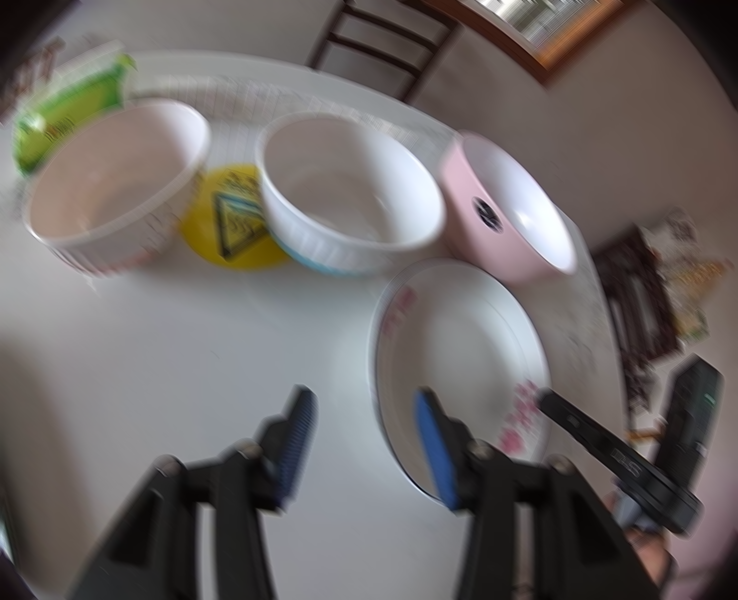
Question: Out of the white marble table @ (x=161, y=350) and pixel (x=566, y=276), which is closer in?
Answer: white marble table @ (x=161, y=350)

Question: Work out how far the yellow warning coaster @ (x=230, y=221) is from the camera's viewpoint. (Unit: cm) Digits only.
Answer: 16.5

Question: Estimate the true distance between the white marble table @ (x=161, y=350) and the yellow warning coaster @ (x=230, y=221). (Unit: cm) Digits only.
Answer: 9.4

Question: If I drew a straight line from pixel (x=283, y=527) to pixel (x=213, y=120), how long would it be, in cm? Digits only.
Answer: 32.3

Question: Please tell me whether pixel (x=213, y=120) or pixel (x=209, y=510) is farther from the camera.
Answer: pixel (x=213, y=120)

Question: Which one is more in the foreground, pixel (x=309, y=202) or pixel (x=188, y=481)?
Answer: pixel (x=188, y=481)

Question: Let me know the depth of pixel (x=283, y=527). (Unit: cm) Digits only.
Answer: 11.6

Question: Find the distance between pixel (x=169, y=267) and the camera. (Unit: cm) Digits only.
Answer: 13.8

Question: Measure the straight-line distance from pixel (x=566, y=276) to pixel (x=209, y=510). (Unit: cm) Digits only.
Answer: 52.4

